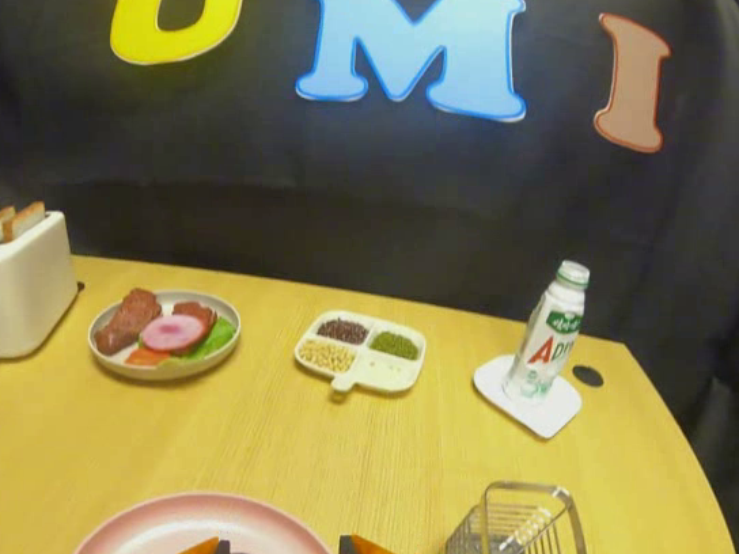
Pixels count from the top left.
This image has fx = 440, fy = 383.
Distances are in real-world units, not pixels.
How far is pixel (343, 284) to pixel (326, 160)?
About 228 millimetres.
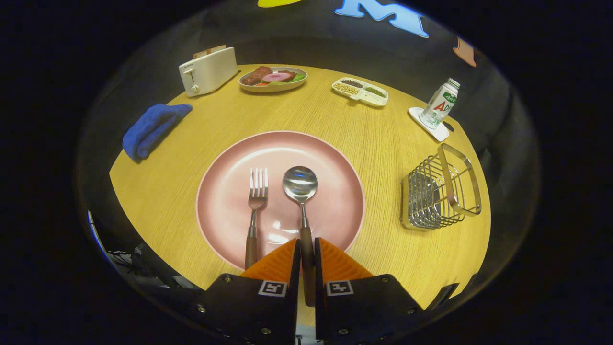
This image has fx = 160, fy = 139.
How far is pixel (282, 185) to pixel (354, 99)?
About 322 millimetres.
